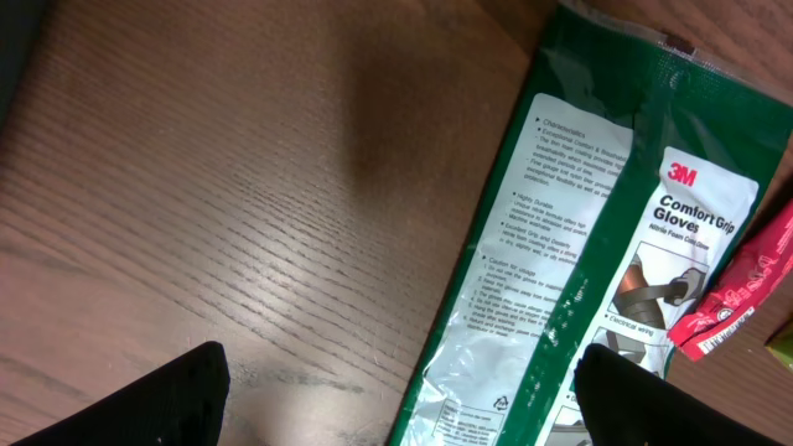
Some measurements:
Q: What side-to-side motion aligns the claw with the green pack @ (x=646, y=140)?
A: Right: 0.117 metres.
Q: How far is the green pack @ (x=646, y=140) displaced vertically from the end effector's aim, in the end effector frame?
A: Up: 0.024 metres.
